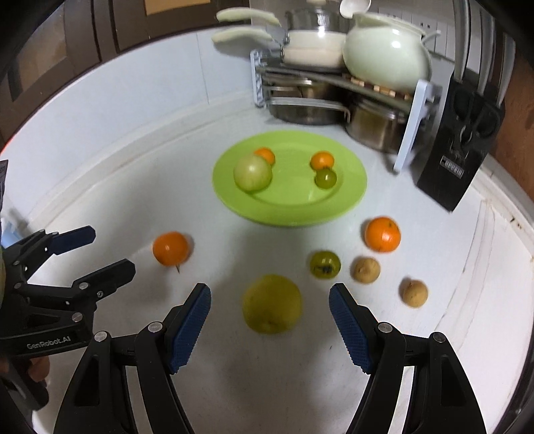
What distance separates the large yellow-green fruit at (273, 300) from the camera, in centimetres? I'd say 14.3cm.
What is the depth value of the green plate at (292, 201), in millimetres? Roughly 257mm from the viewpoint.
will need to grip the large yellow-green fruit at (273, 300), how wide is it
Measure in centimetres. I'd put it at 4.4cm.
